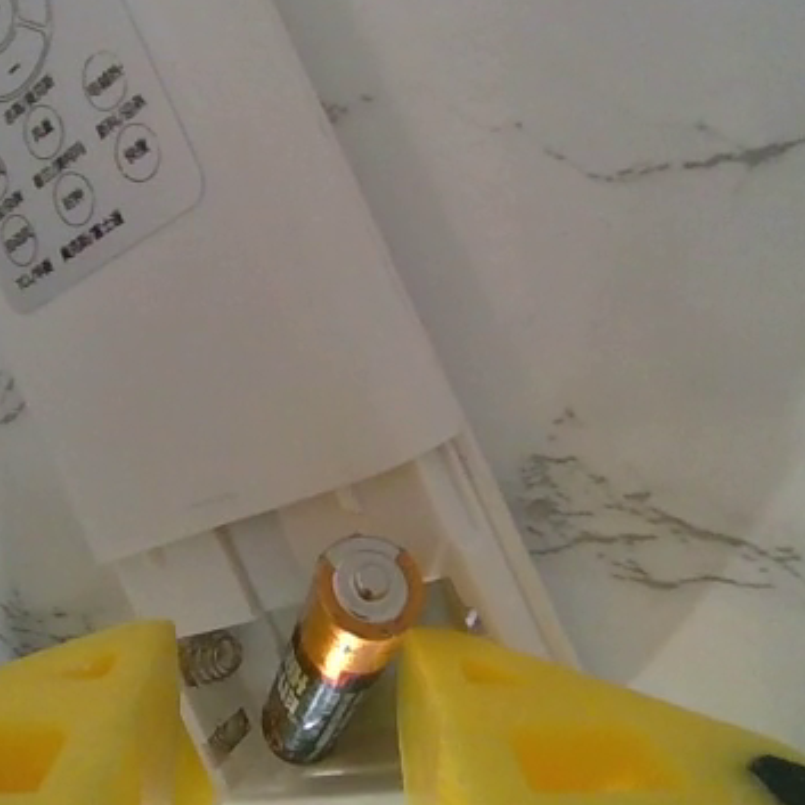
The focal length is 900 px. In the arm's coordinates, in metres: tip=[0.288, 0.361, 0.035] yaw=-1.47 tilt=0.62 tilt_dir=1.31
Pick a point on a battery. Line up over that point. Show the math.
Battery: pixel (368, 594)
Going straight down, the gripper lands at: (290, 668)
Gap right in the picture ~ 0.012 m
Gap up in the picture ~ 0.014 m
Picture right, in the arm's axes = (cos(yaw), sin(yaw)) = (cos(-1.47), sin(-1.47)) = (0.101, -0.995)
Picture up, in the arm's axes = (-sin(yaw), cos(yaw)) = (0.995, 0.101)
Move = gap right * picture right + gap up * picture up = 0.012 * (0.101, -0.995) + 0.014 * (0.995, 0.101) = (0.015, -0.011) m
New position = tip + move = (0.288, 0.361) + (0.015, -0.011) = (0.303, 0.350) m
Distance to move = sqrt(0.015**2 + (-0.011)**2) = 0.019 m
Lined up before moving (within 0.02 m)? 0.019 < 0.02, so yes
